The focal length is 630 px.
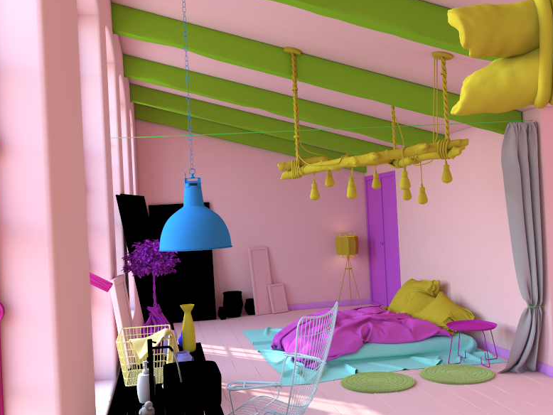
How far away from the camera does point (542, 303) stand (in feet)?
22.8

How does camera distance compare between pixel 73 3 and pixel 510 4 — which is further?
pixel 73 3

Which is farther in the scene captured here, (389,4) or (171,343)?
(389,4)

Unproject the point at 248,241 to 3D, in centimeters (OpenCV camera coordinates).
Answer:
(-55, 67, 1230)

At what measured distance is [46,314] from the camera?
230 centimetres

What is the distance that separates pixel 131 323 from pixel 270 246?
7.36m

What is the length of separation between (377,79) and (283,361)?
12.2 ft

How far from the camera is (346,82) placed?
678 cm

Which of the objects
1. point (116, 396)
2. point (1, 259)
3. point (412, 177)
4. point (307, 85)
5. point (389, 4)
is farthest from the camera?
point (412, 177)

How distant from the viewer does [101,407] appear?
4.11 meters

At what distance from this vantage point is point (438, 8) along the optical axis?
482cm

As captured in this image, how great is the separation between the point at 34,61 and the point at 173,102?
26.4 feet

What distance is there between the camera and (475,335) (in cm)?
851

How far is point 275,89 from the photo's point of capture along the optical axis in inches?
335

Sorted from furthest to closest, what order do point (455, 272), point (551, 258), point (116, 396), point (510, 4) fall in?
point (455, 272) → point (551, 258) → point (116, 396) → point (510, 4)

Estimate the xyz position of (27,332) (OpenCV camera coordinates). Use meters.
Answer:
(-0.90, 0.46, 2.29)

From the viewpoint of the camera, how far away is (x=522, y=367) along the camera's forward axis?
7.11 meters

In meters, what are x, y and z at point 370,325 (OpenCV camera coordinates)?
(1.22, 1.52, 8.14)

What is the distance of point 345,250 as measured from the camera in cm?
1214

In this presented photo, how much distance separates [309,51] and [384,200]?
5592 millimetres

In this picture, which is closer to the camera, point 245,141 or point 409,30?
point 409,30

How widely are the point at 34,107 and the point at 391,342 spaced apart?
256 inches

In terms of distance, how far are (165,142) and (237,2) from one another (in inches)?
263
